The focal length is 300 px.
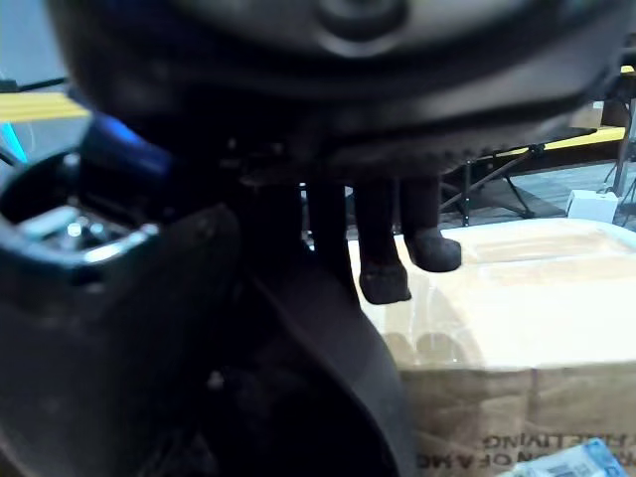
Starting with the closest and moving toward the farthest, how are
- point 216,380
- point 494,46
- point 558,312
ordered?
point 494,46 < point 216,380 < point 558,312

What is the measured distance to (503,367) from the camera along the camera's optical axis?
0.11 metres

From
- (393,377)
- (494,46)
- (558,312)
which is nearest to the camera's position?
(494,46)

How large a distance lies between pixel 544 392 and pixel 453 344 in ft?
0.11

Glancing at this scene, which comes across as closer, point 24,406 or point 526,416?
point 24,406

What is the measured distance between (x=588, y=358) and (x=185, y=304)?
0.14 metres

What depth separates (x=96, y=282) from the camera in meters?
0.05

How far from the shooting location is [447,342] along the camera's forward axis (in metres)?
0.13

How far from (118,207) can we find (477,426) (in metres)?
0.14

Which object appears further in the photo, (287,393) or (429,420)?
(429,420)

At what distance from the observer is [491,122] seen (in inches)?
2.14

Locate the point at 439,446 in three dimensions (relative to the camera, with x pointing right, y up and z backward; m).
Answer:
(0.045, -0.079, -0.117)

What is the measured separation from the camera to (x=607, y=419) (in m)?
0.11

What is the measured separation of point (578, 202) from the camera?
4.044 ft

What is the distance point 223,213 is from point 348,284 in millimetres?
59

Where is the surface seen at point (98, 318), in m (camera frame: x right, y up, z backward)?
(-0.036, -0.012, -0.048)

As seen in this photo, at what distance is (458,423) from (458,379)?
0.058 ft

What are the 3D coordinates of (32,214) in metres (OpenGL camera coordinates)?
(-0.052, 0.005, -0.052)

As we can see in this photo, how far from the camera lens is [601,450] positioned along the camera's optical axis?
0.329 feet

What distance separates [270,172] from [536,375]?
12.1 cm

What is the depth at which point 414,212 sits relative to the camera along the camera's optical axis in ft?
0.37

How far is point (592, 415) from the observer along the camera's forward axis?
10.7 centimetres

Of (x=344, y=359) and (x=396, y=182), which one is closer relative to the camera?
(x=344, y=359)
